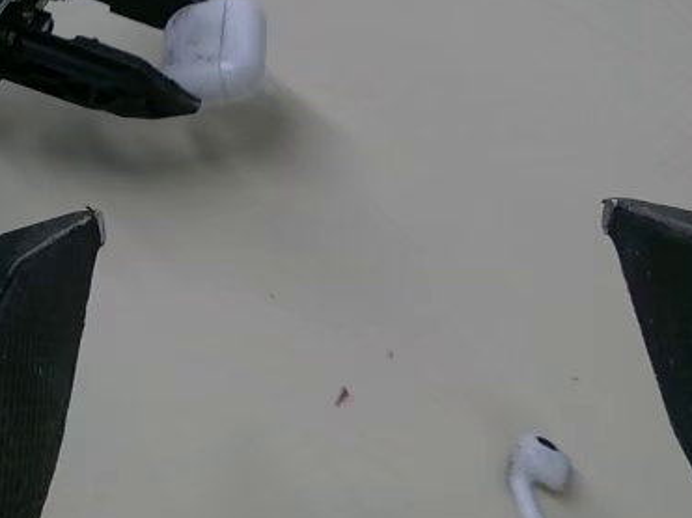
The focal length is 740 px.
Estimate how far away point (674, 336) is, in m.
0.086
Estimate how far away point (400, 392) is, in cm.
24.1
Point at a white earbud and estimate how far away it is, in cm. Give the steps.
Pixel: (213, 56)
Edge pixels: (165, 50), (263, 50)
Span in pixels = 263 - 165 = 98 px
Real span ≈ 4.1 cm
Distance = focal length · real span / span in pixels = 740 · 4.1 / 98 = 31.0 cm
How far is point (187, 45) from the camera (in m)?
0.296
